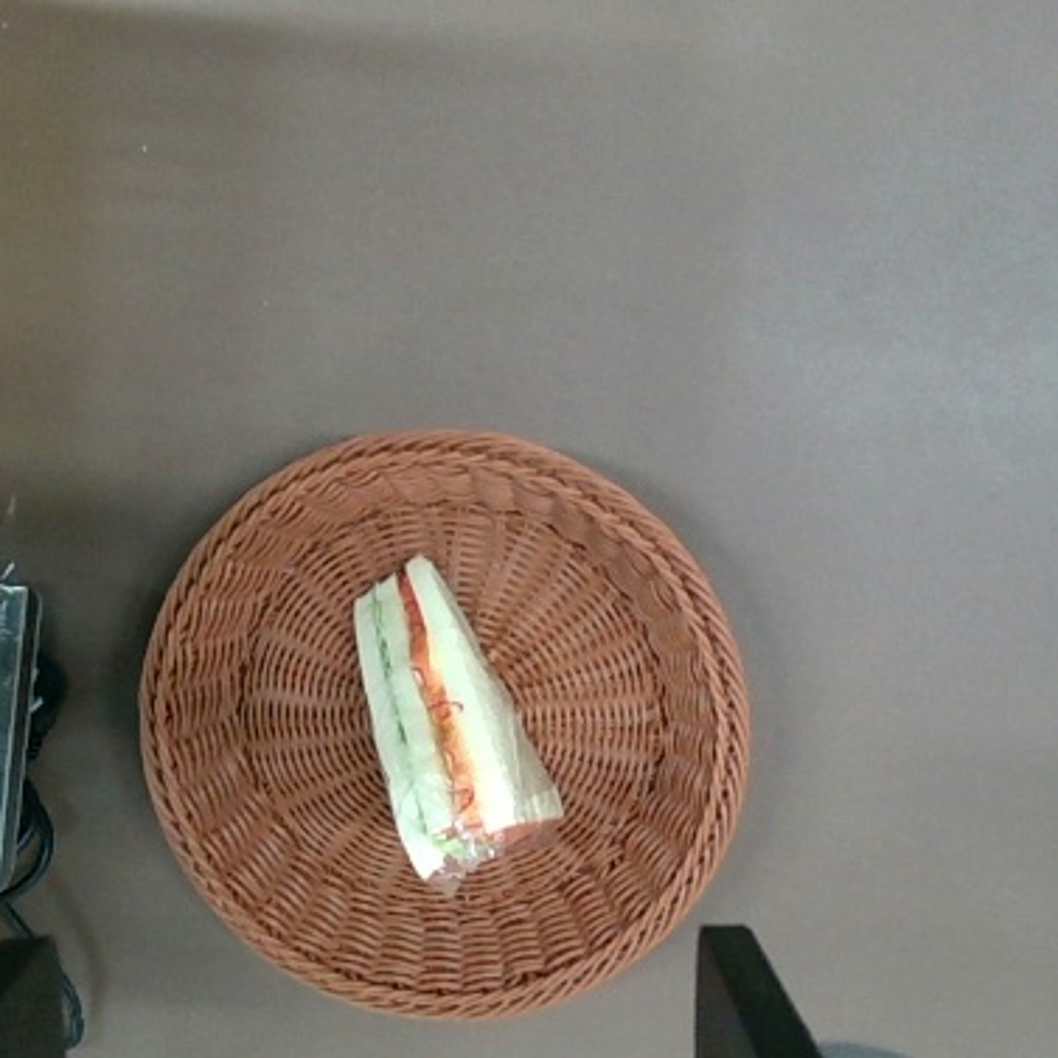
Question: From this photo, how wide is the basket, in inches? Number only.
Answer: 11.4

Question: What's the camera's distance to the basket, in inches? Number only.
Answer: 22.2

